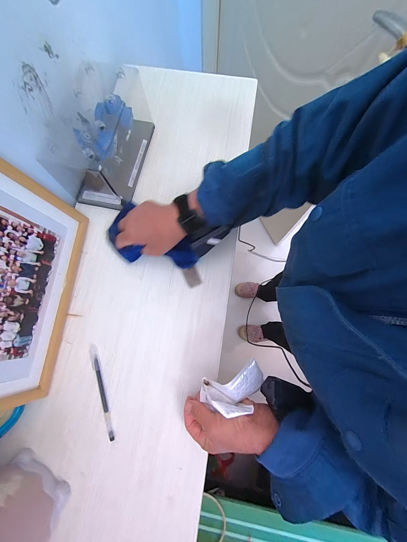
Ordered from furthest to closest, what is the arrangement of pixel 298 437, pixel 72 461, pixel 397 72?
pixel 72 461 > pixel 298 437 > pixel 397 72

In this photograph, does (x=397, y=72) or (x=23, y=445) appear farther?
(x=23, y=445)

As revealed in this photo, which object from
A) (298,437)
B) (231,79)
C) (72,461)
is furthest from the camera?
(231,79)

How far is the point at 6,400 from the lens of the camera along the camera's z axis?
29.5cm

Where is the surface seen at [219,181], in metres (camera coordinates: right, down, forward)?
(0.021, -0.120, 0.289)

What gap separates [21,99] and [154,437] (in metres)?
0.55

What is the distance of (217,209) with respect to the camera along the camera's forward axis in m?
0.30

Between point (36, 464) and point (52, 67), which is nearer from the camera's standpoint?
point (36, 464)

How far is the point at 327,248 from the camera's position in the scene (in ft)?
0.67

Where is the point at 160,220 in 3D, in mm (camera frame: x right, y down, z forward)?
(-64, -75, 317)

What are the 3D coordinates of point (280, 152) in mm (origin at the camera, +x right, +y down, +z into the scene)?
(97, -149, 272)

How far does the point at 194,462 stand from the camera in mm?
326

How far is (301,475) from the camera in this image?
0.25 meters

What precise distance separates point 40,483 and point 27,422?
88 millimetres

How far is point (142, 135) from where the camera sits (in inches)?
18.00

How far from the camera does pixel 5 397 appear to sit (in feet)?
0.97

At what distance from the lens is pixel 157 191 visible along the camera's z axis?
0.45 meters

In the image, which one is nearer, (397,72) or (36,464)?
(397,72)

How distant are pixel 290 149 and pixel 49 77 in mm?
410

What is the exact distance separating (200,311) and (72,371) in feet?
0.77

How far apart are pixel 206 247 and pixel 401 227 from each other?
9.46 inches

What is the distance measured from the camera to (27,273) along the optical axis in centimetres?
31.8

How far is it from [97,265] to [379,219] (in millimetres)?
411
